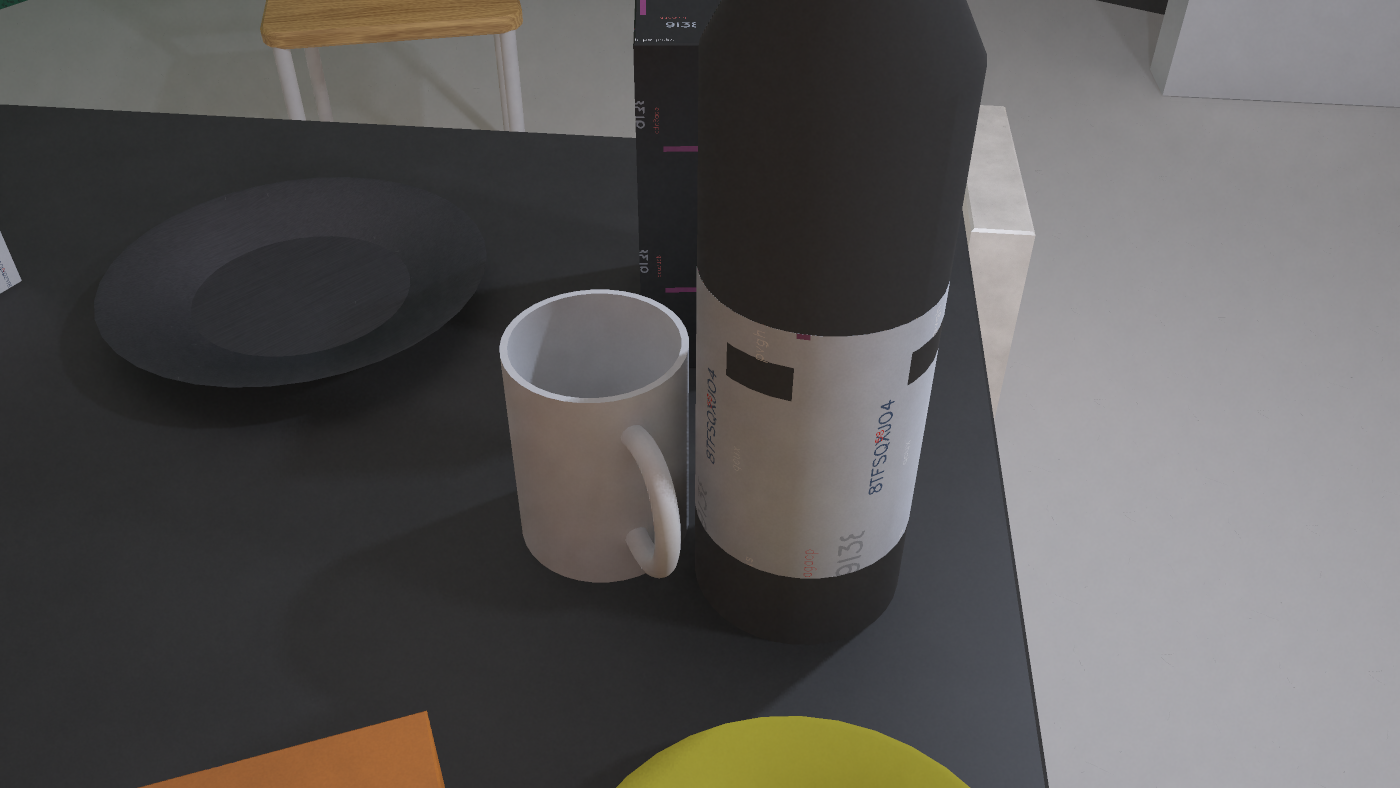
### Determine whether the mug @ (602,437) is located at a distance greater than 30 in from the camera.
no

### Depth reading at pixel (1398,159)? Use inches.
The depth of pixel (1398,159) is 101.9 in.

### distance pixel (1266,474) and the mug @ (602,437)
Use inches.
Pixel (1266,474) and the mug @ (602,437) are 64.2 in apart.

